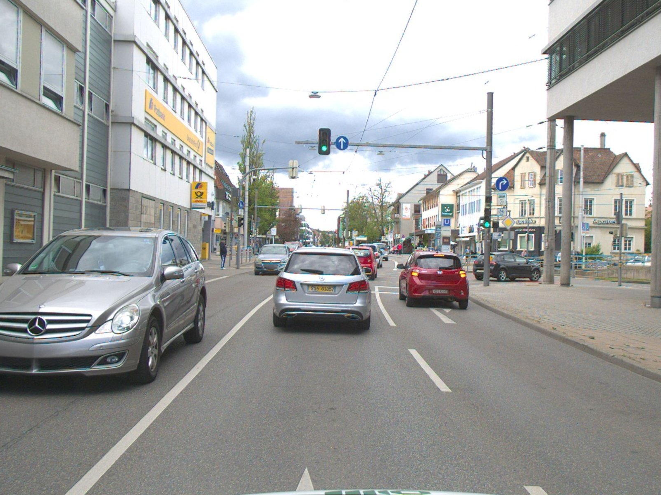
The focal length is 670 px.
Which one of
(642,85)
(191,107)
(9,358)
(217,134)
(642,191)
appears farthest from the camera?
(642,191)

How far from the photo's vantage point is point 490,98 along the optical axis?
27.8 meters

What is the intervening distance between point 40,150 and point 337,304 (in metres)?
13.1

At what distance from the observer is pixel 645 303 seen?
20383 mm

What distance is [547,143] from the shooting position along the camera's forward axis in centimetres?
3072

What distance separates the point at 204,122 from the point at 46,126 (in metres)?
28.8

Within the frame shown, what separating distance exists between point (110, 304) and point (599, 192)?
7320 cm

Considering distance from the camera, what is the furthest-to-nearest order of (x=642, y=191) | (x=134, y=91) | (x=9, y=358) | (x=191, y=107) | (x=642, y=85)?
(x=642, y=191), (x=191, y=107), (x=134, y=91), (x=642, y=85), (x=9, y=358)

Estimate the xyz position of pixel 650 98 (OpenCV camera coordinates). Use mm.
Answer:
(11562, -5150, 23888)

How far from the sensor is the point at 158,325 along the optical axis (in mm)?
7402

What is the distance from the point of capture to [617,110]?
26.0 meters

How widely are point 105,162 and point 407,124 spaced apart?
13.4m

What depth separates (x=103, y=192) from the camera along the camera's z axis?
96.8 ft

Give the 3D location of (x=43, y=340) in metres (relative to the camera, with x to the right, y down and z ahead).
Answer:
(-2.97, 0.92, 6.96)

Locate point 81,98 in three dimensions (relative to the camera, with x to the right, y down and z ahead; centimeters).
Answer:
(-992, -566, 2670)

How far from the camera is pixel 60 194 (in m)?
24.6

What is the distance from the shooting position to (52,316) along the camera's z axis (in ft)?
23.3

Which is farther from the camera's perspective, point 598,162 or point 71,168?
point 598,162

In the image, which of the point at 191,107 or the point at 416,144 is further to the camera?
the point at 191,107

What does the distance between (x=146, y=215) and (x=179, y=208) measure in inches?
317

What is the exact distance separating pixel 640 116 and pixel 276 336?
2195 cm

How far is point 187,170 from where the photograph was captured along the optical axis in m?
42.9

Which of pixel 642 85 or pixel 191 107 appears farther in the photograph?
pixel 191 107
